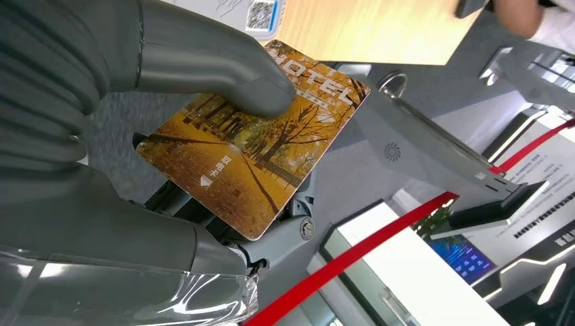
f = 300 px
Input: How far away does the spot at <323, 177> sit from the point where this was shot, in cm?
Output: It's roughly 250.5 cm from the lens.
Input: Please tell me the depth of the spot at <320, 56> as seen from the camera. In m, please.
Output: It's roughly 0.345 m from the lens.
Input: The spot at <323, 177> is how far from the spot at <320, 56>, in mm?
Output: That's roughly 2189 mm.
